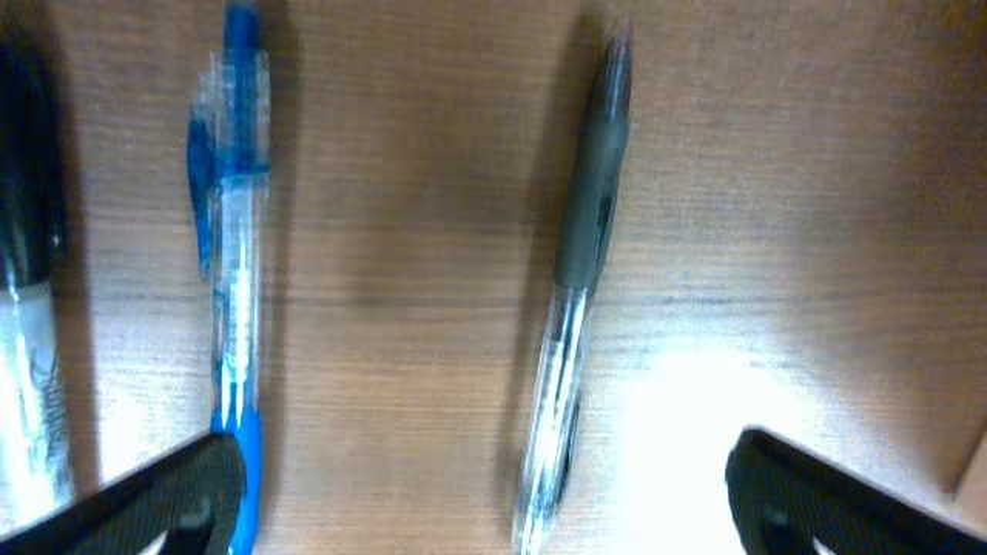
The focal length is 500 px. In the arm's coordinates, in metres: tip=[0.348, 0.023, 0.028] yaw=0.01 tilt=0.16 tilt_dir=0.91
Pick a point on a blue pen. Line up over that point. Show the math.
Blue pen: pixel (232, 107)
Spot straight below the gripper: (477, 363)
Gap right in the picture ≈ -0.047 m
Gap up in the picture ≈ 0.063 m
Picture right, in the arm's axes = (cos(yaw), sin(yaw)) = (cos(0.01), sin(0.01)) = (1.000, 0.010)
Picture up, in the arm's axes = (-sin(yaw), cos(yaw)) = (-0.010, 1.000)
Move = gap right × picture right + gap up × picture up = -0.047 × (1.000, 0.010) + 0.063 × (-0.010, 1.000) = (-0.048, 0.063) m
Goal = tip + move = (0.348, 0.023) + (-0.048, 0.063) = (0.300, 0.086) m
Length of the move = √((-0.048)² + 0.063²) = 0.079 m
Already lined up (within 0.02 m)? 0.079 ≥ 0.02, so no
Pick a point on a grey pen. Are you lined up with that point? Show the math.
Grey pen: pixel (588, 221)
Spot straight below the gripper: (477, 363)
Gap right in the picture ≈ 0.024 m
Gap up in the picture ≈ 0.040 m
Picture right, in the arm's axes = (cos(yaw), sin(yaw)) = (cos(0.01), sin(0.01)) = (1.000, 0.010)
Picture up, in the arm's axes = (-sin(yaw), cos(yaw)) = (-0.010, 1.000)
Move = gap right × picture right + gap up × picture up = 0.024 × (1.000, 0.010) + 0.040 × (-0.010, 1.000) = (0.024, 0.040) m
Goal = tip + move = (0.348, 0.023) + (0.024, 0.040) = (0.372, 0.063) m
Length of the move = √(0.024² + 0.040²) = 0.047 m
Lined up (within 0.02 m)? 0.047 ≥ 0.02, so no
